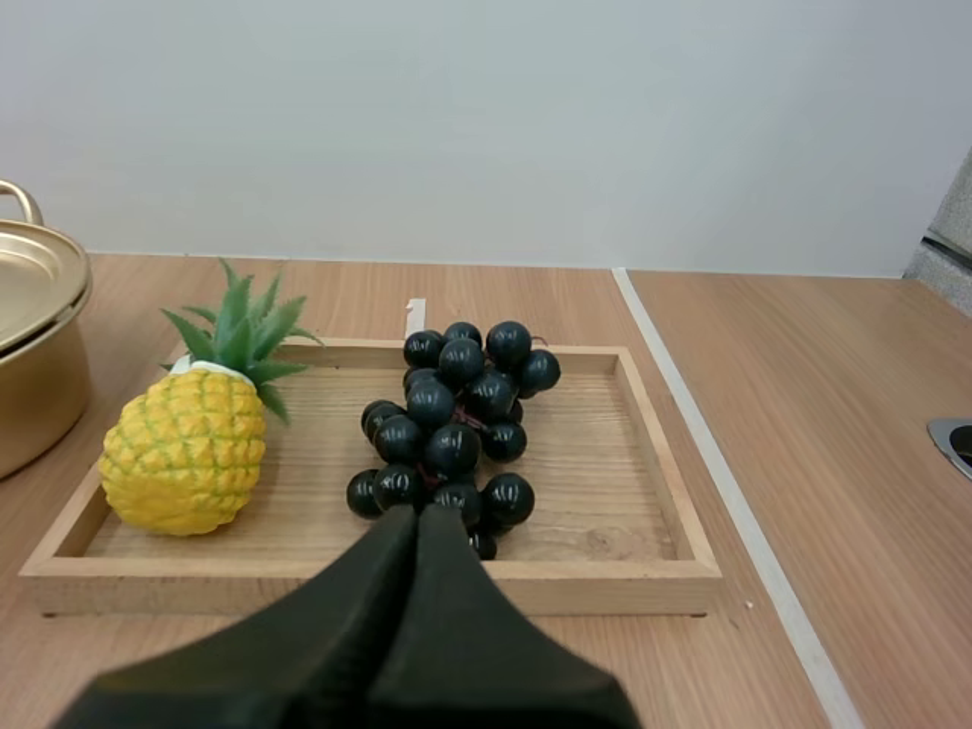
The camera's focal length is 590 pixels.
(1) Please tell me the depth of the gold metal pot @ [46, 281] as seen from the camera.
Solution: 28.7 centimeters
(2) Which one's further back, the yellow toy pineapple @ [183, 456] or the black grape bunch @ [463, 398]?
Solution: the black grape bunch
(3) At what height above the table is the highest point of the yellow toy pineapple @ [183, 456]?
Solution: 6.7 centimeters
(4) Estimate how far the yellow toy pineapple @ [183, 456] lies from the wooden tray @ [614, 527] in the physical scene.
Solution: 17.9 centimeters
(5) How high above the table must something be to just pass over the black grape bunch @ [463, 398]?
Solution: 6.3 centimeters
